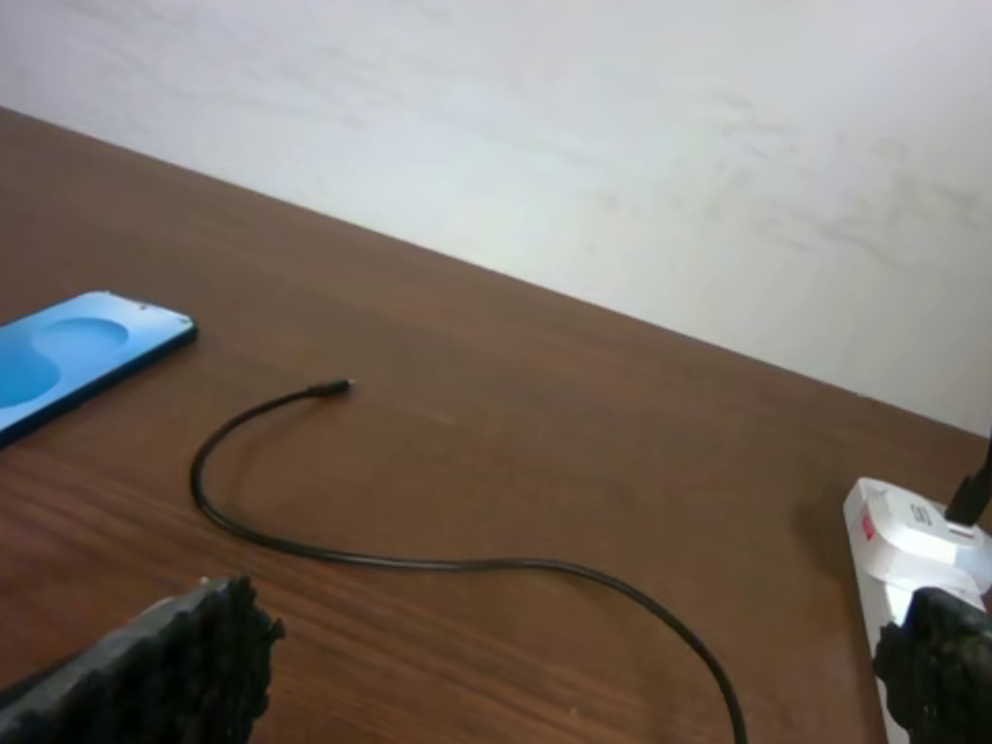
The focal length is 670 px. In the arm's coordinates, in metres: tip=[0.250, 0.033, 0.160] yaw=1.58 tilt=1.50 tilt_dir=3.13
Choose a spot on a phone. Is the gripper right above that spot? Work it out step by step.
Phone: at (15, 375)
Going straight down, the gripper lands: below the image
Error right in the image ≈ -0.260 m
Error up in the image ≈ 0.225 m
Image right, in the arm's axes = (cos(yaw), sin(yaw)) = (cos(1.58), sin(1.58)) = (-0.009, 1.000)
Image up, in the arm's axes = (-sin(yaw), cos(yaw)) = (-1.000, -0.009)
Move = error right × image right + error up × image up = -0.260 × (-0.009, 1.000) + 0.225 × (-1.000, -0.009) = (-0.223, -0.262) m
Target = tip + move = (0.250, 0.033) + (-0.223, -0.262) = (0.027, -0.229) m
Distance to move = √((-0.223)² + (-0.262)²) = 0.344 m
Lined up (within 0.02 m)? 0.344 ≥ 0.02, so no
